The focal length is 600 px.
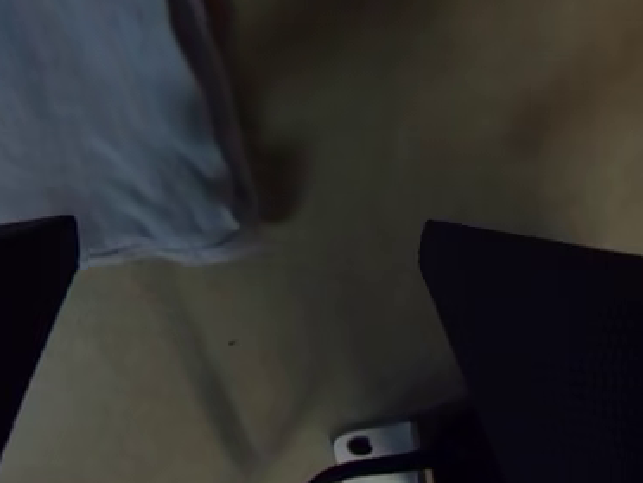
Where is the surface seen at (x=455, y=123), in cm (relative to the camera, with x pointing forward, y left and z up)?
(12.8, -3.0, 2.5)

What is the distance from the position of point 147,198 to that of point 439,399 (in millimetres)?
109

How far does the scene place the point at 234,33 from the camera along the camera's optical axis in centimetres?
11.5

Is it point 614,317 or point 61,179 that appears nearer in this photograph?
point 614,317

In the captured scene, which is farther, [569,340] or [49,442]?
[49,442]

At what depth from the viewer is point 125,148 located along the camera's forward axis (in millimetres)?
127

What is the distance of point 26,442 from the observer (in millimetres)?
196

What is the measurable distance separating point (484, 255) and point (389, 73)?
4.7cm

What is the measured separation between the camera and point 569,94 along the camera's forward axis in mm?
126

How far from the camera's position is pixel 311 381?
0.173 meters

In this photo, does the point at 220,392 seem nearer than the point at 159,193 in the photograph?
No

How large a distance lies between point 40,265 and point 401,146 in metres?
0.079

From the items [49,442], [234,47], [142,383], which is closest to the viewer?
[234,47]

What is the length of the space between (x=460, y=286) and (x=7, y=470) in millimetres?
205

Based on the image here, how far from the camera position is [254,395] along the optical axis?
6.94 inches

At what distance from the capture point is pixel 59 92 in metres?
0.119

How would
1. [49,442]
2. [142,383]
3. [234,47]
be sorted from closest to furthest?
1. [234,47]
2. [142,383]
3. [49,442]

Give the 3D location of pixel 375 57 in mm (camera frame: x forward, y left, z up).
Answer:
(119, -12, 38)

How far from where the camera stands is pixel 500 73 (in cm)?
12.2

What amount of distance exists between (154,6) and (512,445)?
106mm

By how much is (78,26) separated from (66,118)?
0.87 inches

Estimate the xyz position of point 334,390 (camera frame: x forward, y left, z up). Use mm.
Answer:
(176, -5, -45)

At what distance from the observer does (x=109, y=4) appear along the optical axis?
0.108 meters
